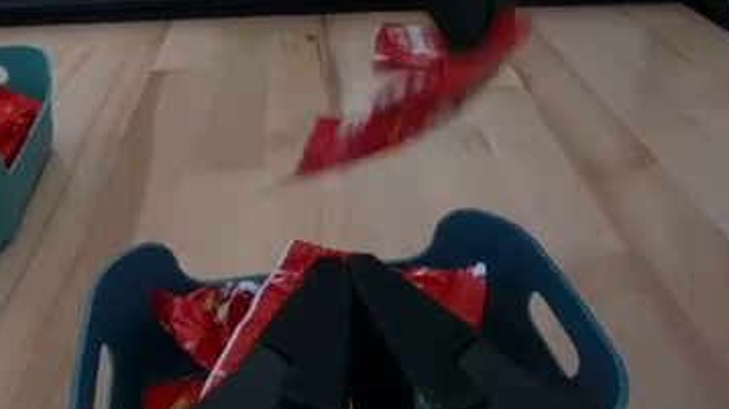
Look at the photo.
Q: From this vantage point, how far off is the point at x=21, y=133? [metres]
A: roughly 0.330 m
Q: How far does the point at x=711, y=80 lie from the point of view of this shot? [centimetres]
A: roughly 50.3 cm
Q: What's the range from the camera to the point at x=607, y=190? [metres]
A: roughly 0.383 m
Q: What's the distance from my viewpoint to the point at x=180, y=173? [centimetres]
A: roughly 37.9 cm
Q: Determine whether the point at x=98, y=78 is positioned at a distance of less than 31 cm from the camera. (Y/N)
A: N
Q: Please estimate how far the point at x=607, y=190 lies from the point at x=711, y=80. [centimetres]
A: roughly 18.5 cm
